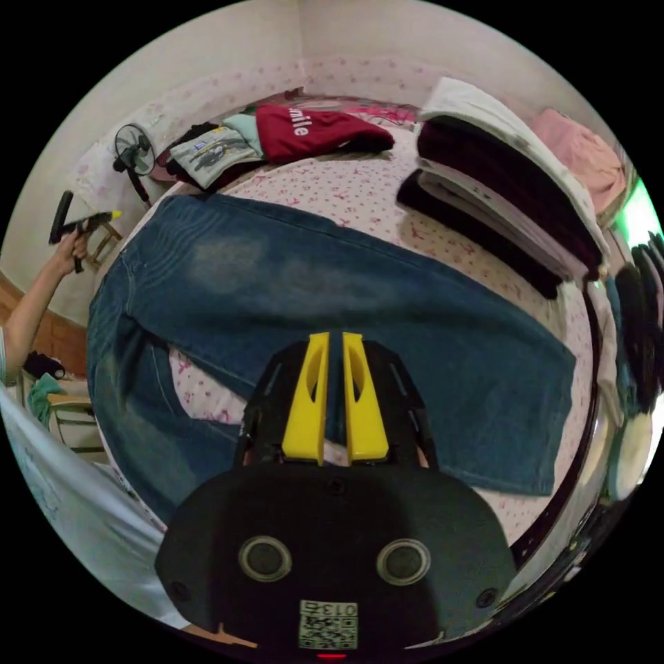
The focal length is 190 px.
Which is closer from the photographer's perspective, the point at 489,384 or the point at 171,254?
the point at 489,384

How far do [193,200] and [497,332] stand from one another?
0.612 metres

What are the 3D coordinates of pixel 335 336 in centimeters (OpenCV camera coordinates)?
(0.2, -0.1, 20.1)

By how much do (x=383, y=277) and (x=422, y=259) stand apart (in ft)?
0.211

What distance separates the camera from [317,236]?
24.6 centimetres

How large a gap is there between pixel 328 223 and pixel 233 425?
286 millimetres

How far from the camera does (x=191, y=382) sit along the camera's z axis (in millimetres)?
198

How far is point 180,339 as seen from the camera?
18.2 cm

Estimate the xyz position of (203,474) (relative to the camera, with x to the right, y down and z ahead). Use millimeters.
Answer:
(-146, 153, 156)

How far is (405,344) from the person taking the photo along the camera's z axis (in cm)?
19.8

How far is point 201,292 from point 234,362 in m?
0.113

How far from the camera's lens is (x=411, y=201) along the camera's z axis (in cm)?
25.5

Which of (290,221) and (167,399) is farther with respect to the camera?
(290,221)

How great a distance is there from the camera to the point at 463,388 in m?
0.181

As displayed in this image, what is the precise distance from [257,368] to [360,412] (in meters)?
0.144

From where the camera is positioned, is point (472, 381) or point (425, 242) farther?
point (425, 242)

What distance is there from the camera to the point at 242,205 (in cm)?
27.7

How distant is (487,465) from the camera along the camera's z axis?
0.497 ft

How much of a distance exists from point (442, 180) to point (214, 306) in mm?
346

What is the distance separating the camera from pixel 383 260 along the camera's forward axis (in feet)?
0.750

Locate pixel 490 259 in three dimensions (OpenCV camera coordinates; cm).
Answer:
(25.6, -12.8, 23.8)
